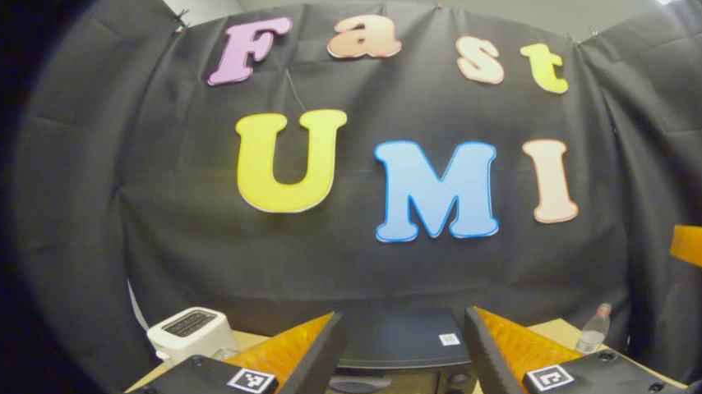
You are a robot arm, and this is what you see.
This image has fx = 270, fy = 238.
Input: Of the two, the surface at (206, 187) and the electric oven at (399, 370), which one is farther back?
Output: My answer is the surface at (206, 187).
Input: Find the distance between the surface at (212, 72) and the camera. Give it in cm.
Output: Close to 77.4cm.
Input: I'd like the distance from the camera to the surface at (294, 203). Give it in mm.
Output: 731mm from the camera.
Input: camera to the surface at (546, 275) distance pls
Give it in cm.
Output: That's 63.3cm.
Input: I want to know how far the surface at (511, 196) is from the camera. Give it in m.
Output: Roughly 0.699m from the viewpoint.
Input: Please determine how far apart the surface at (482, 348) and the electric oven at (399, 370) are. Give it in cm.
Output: approx 32.8cm
